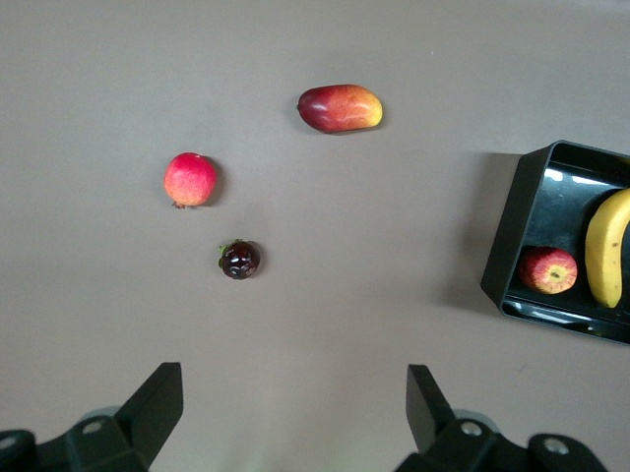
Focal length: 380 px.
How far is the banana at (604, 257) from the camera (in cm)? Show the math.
Actual size ≈ 16.3 cm
Edge pixels: (599, 303), (611, 195)
Apparent size = sqrt((611 - 599)^2 + (303 - 195)^2) = 109 px
Depth = focal length * actual size / apparent size = 380 * 16.3 / 109 = 56.8 cm
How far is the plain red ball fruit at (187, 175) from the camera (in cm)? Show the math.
Actual size ≈ 7.6 cm
Edge pixels: (177, 155), (201, 203)
Apparent size = sqrt((201 - 177)^2 + (203 - 155)^2) = 54 px
Depth = focal length * actual size / apparent size = 380 * 7.6 / 54 = 53.5 cm
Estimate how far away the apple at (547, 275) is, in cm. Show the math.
Actual size ≈ 6.7 cm
Edge pixels: (547, 247), (547, 293)
Apparent size = 293 - 247 = 46 px
Depth = focal length * actual size / apparent size = 380 * 6.7 / 46 = 55.3 cm
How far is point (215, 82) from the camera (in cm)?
59.1
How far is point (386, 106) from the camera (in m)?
0.583
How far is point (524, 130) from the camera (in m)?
0.578
